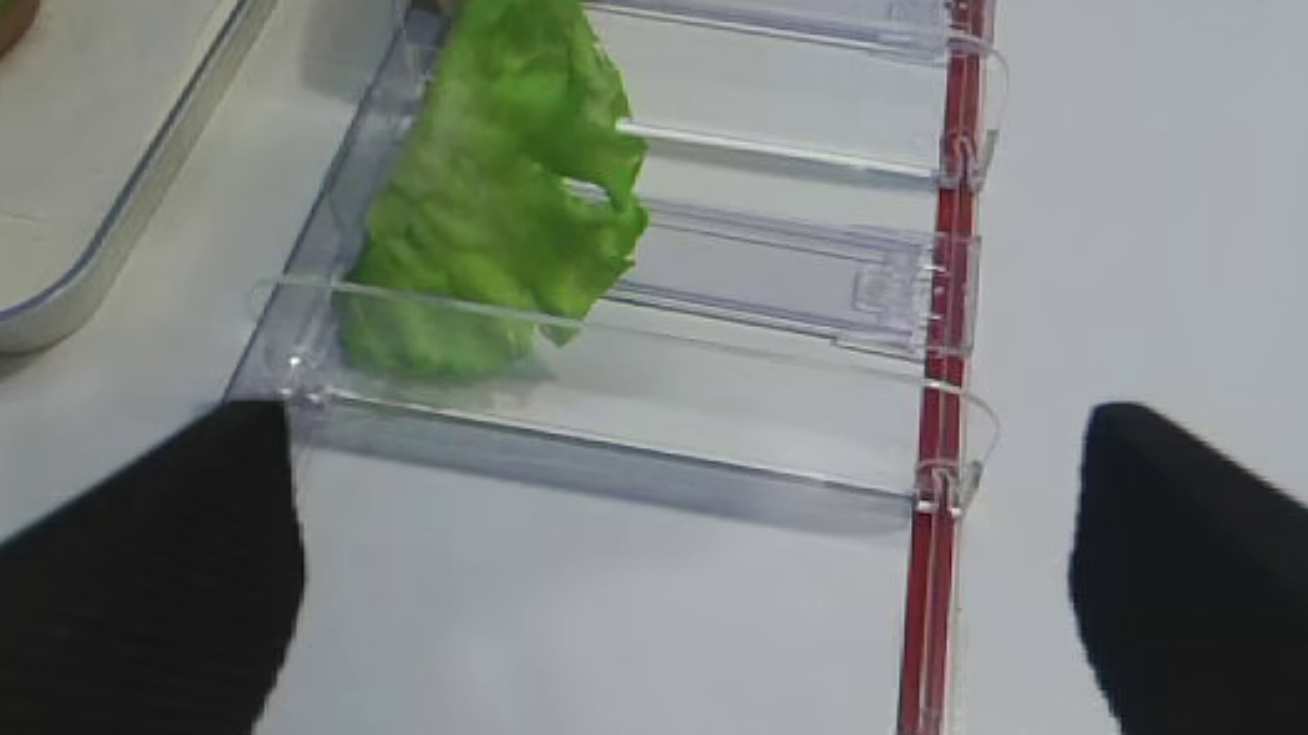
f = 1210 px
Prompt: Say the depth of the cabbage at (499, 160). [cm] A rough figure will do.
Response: 29

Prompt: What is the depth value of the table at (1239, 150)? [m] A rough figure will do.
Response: 0.38

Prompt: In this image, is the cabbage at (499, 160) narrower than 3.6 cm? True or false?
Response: False.

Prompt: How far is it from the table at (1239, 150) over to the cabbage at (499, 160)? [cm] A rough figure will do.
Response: 24

